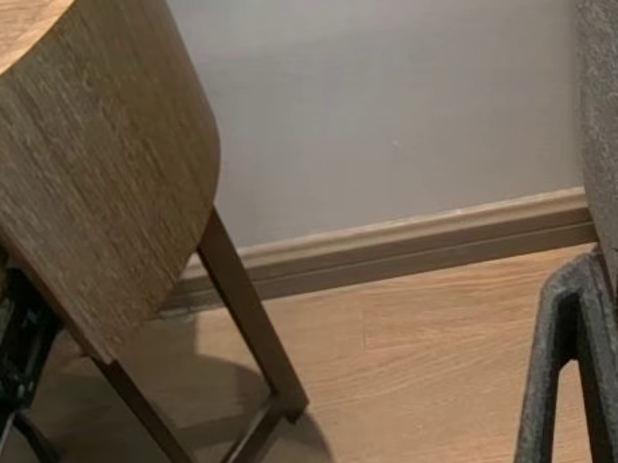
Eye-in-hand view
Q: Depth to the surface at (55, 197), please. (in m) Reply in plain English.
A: Measured from the camera, the surface at (55, 197) is 0.402 m away.
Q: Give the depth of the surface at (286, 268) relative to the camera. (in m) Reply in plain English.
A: The depth of the surface at (286, 268) is 1.114 m.
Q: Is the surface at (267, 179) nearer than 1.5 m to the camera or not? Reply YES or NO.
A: YES.
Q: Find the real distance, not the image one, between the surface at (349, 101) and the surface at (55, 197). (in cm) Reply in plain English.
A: The distance of the surface at (349, 101) from the surface at (55, 197) is about 51.4 cm.
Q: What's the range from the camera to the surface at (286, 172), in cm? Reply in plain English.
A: The distance from the camera to the surface at (286, 172) is 97.3 cm.
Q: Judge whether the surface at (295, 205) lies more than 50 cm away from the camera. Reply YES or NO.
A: YES.
